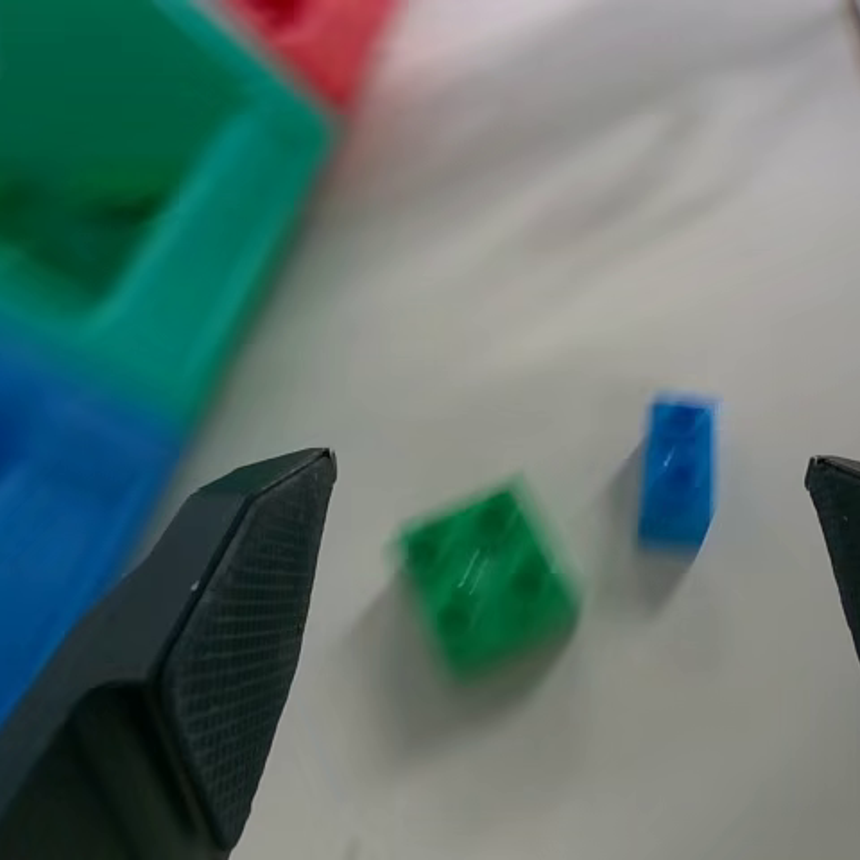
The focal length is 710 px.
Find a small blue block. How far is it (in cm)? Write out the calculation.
Pixel: (679, 466)
Edges: (673, 550), (686, 400)
Size in the image = √((686 − 673)² + (550 − 400)²) = 151 px
Actual size ≈ 3.8 cm
Depth = focal length × actual size / size in the image = 710 × 3.8 / 151 = 17.9 cm
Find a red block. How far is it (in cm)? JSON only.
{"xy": [326, 40], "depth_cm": 25.0}
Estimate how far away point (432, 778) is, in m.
0.15
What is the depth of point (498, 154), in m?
0.26
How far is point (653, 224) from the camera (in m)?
0.23
